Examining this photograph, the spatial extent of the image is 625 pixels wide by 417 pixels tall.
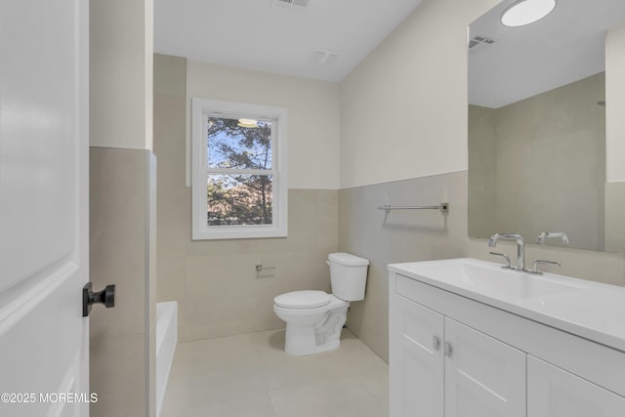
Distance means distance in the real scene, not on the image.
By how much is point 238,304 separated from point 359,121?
1.97 m

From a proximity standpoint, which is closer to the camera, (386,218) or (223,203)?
(386,218)

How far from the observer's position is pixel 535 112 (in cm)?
128

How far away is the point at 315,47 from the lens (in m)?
2.35

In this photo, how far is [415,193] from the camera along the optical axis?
1.92 m

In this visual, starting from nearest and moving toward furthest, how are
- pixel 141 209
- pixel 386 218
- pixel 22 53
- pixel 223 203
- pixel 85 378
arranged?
1. pixel 22 53
2. pixel 85 378
3. pixel 141 209
4. pixel 386 218
5. pixel 223 203

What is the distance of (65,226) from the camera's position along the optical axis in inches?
21.9

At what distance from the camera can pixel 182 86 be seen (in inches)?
97.8

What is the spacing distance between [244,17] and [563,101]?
189 centimetres

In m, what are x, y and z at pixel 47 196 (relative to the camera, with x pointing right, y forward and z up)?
(-0.42, 0.47, 0.02)

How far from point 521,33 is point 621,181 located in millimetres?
776

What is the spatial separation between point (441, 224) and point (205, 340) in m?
2.15

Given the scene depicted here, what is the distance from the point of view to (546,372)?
76 cm

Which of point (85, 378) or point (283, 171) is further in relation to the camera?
point (283, 171)

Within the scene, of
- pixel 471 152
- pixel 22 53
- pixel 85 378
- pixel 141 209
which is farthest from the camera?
pixel 471 152

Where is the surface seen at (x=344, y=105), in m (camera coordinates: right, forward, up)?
(0.31, 2.90, 1.01)

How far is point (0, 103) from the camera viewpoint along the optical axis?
329mm

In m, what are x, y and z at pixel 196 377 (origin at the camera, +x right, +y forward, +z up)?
(-0.79, 2.01, -1.15)

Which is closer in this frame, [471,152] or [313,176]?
[471,152]

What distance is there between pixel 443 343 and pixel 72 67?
1.34m

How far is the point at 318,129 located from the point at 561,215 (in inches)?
84.2

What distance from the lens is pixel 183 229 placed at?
8.21 feet

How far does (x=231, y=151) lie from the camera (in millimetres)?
2775
